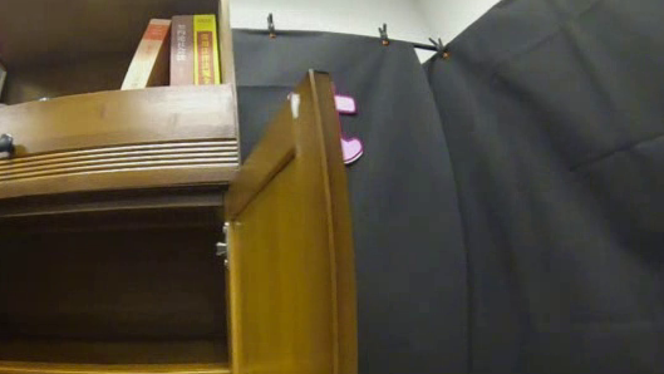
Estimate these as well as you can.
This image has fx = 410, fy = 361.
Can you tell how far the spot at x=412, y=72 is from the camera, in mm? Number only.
1299
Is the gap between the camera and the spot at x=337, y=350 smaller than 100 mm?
No
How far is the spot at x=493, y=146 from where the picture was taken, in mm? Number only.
1087
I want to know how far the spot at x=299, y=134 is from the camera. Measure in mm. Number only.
212
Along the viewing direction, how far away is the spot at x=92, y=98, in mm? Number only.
416
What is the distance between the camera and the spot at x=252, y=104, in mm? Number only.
1102
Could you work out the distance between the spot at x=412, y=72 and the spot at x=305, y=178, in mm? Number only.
1218
